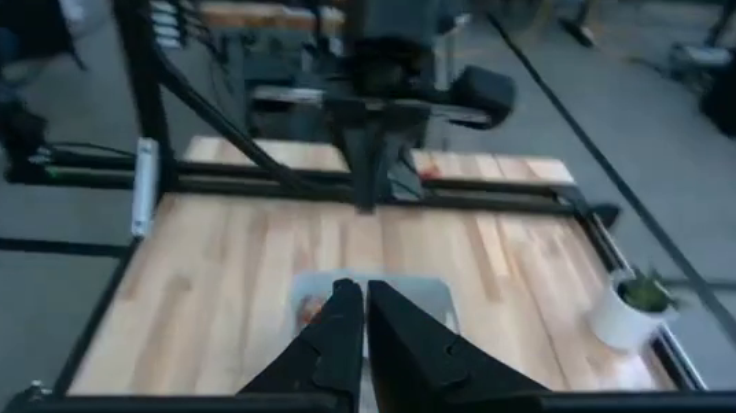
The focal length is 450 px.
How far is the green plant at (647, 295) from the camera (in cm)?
55.3
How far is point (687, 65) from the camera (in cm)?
356.7
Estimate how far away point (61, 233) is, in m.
1.855
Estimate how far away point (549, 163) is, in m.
0.914
